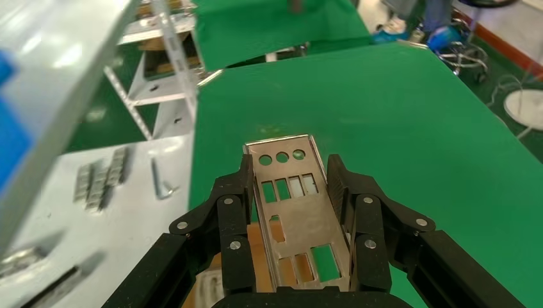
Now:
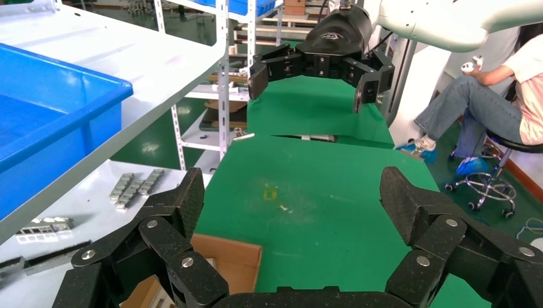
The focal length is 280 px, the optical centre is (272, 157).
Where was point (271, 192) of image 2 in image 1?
[272, 137]
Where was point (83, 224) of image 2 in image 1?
[57, 247]
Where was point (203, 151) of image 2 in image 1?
[158, 105]
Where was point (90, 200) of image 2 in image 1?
[51, 215]
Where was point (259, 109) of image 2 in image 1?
[208, 36]
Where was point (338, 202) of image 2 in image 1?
[354, 126]
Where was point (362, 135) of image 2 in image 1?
[335, 34]
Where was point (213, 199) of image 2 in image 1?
[206, 170]
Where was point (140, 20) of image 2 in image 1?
out of view
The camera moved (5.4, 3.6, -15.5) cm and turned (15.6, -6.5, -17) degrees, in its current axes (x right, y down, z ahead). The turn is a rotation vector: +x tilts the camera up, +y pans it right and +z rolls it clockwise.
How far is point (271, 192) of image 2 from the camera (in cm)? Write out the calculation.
In image 1: (272, 137)
Lens distortion: small
With the camera's turn undone = (272, 137) rotated by (-15.6, 6.5, 17) degrees = (298, 219)
Parallax in x = 298 - 271 = 27 px
Pixels from centre = 298 - 272 = 26 px
Depth = (focal length * move right - pixels from centre * move ahead) / parallax = (280 * 5.4 - 26 * (-15.5)) / 27 = (1512 - (-403)) / 27 = 1915 / 27 = 70.9 cm
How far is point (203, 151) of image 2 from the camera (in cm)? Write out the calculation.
In image 1: (158, 105)
Lens distortion: small
With the camera's turn undone = (158, 105) rotated by (-15.6, 6.5, 17) degrees = (204, 157)
Parallax in y = 157 - 151 = 6 px, too small to triangulate
Depth by eye ~ 228.0 cm
